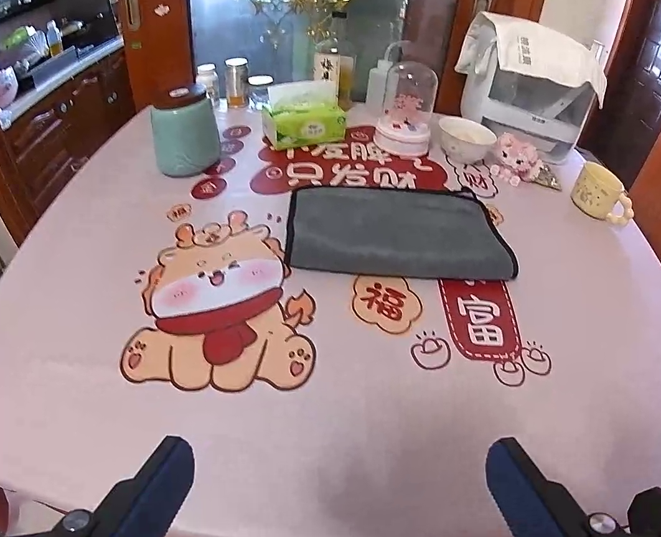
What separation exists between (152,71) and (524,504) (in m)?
1.07

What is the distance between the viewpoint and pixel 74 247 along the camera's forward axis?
1.571 feet

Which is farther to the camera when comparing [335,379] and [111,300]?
[111,300]

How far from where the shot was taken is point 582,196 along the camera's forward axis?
2.030ft

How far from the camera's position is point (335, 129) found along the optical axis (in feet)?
2.21

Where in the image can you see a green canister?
(186, 130)

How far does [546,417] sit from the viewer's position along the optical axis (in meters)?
0.34

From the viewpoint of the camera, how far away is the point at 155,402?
1.082 ft

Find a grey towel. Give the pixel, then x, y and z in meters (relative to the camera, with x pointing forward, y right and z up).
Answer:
(393, 233), at (0.498, 0.082, 0.048)

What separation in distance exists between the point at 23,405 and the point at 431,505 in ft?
1.45

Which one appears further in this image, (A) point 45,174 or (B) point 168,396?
(A) point 45,174

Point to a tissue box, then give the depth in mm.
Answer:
[304, 118], 634 mm

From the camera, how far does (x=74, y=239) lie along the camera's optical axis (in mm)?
493

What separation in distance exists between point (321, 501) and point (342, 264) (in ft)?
0.86

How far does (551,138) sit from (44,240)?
0.99 metres

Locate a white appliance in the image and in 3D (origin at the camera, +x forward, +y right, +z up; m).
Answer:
(531,96), at (0.667, 0.410, 0.379)

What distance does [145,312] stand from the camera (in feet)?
1.32

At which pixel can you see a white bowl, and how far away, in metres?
(465, 137), 0.684 metres

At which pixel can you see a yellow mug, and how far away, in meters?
[599, 192], 0.584 meters

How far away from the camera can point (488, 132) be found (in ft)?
2.22

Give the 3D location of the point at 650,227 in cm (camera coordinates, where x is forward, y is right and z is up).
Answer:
(170.5, 189.7, 35.4)

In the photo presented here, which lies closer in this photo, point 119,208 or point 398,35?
point 119,208

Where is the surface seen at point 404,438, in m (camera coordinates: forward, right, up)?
(0.321, 0.068, -0.154)
